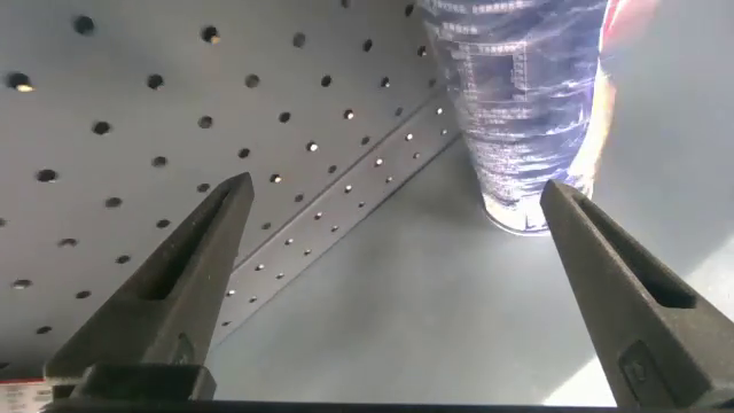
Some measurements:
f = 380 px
camera-to-point (502, 391) distance (centimeters): 20.0
far object point (351, 186) vs point (702, 337): point (351, 186)
point (582, 283) camera range (centimeters): 10.1
point (695, 161) observed depth (centimeters): 21.4
point (122, 65) depth from viewpoint (centimeters): 12.2
